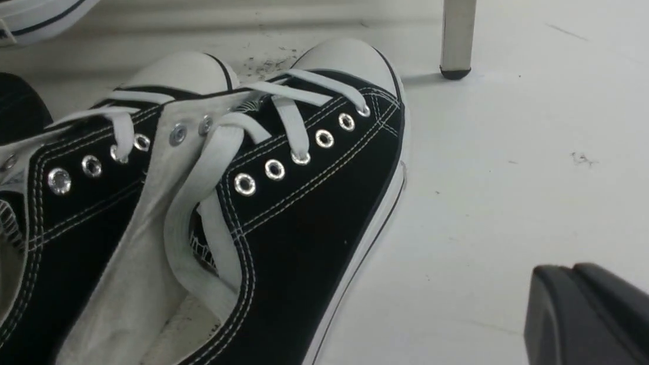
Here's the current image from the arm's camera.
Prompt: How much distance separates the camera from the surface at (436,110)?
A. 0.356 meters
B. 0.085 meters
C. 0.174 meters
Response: A. 0.356 meters

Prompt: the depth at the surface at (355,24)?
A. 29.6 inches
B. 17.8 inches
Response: B. 17.8 inches

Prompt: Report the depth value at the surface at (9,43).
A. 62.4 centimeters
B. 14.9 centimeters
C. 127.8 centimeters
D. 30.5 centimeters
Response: D. 30.5 centimeters

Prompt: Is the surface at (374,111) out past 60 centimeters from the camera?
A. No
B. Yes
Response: A. No

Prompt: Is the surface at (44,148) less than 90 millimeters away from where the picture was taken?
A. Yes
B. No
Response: B. No

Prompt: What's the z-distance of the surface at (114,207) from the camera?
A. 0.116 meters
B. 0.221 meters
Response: B. 0.221 meters

